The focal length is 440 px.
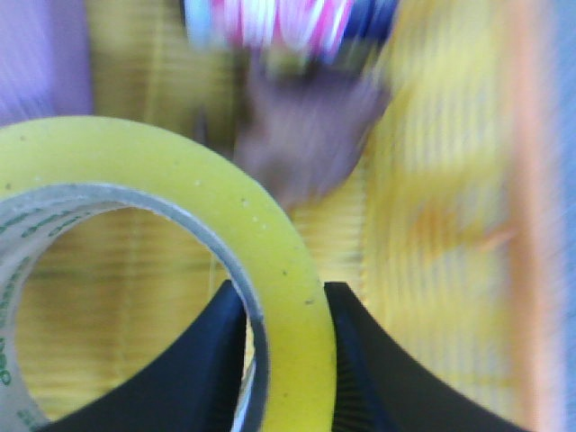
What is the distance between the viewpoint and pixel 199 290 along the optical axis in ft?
0.646

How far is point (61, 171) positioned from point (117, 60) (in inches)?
4.97

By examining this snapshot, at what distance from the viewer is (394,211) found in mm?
195

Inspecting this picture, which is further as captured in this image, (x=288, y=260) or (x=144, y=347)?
(x=144, y=347)

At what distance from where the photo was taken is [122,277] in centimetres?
19.3

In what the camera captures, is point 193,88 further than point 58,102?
Yes

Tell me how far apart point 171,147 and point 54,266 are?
0.416ft

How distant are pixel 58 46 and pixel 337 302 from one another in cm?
12.0

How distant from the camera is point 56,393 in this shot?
0.185 meters

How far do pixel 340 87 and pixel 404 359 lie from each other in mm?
136

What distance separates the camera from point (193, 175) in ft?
0.307

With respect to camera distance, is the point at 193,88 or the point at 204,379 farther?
the point at 193,88

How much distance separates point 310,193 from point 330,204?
28mm

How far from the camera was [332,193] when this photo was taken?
8.24 inches

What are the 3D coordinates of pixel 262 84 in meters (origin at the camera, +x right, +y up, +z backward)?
(-0.010, 0.051, -0.187)

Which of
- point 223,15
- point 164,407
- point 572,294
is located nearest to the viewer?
point 164,407

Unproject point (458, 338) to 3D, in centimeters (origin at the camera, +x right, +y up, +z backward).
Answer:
(6.5, -5.0, -16.7)

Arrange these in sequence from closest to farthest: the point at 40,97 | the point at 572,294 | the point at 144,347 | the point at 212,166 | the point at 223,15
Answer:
the point at 212,166 → the point at 40,97 → the point at 223,15 → the point at 144,347 → the point at 572,294

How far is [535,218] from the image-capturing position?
6.11 inches

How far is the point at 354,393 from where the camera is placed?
0.260ft

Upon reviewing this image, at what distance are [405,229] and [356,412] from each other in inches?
4.82

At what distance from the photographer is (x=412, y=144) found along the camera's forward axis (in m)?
0.190

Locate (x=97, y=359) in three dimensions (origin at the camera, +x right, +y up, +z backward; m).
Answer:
(-0.079, -0.065, -0.189)
